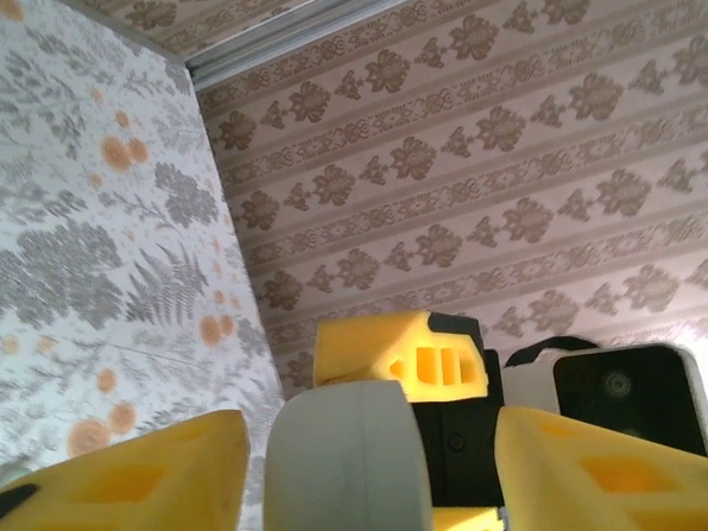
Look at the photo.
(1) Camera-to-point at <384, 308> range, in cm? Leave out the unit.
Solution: 74.3
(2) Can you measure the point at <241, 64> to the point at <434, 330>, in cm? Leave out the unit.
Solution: 75.1
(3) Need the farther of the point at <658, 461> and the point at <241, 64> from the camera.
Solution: point at <241, 64>
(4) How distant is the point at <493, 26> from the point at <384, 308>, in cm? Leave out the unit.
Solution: 45.4
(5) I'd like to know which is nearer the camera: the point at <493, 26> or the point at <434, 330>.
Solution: point at <434, 330>
